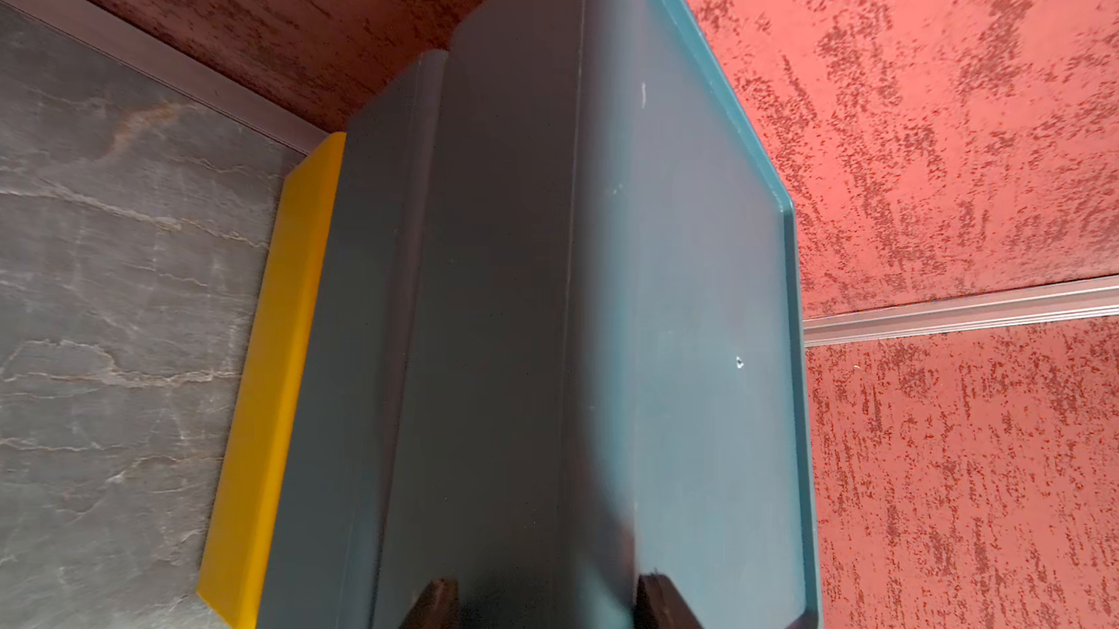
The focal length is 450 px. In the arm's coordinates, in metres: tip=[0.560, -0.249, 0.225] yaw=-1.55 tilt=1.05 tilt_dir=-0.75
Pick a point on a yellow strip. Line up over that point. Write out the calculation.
Yellow strip: at (230, 585)
Where the gripper would land: (548, 598)
Offset right in the picture ≈ -0.013 m
Offset up in the picture ≈ -0.021 m (measured parallel to the ground, though from here the point appears above the landing spot)
Picture right, in the arm's axes = (cos(yaw), sin(yaw)) = (cos(-1.55), sin(-1.55)) = (0.021, -1.000)
Picture up, in the arm's axes = (-sin(yaw), cos(yaw)) = (1.000, 0.021)
Move = offset right × picture right + offset up × picture up = -0.013 × (0.021, -1.000) + (-0.021) × (1.000, 0.021) = (-0.021, 0.013) m
New position = tip + move = (0.560, -0.249) + (-0.021, 0.013) = (0.539, -0.236) m
Length of the move = √((-0.021)² + 0.013²) = 0.025 m
Lined up already (within 0.02 m)? 0.025 ≥ 0.02, so no
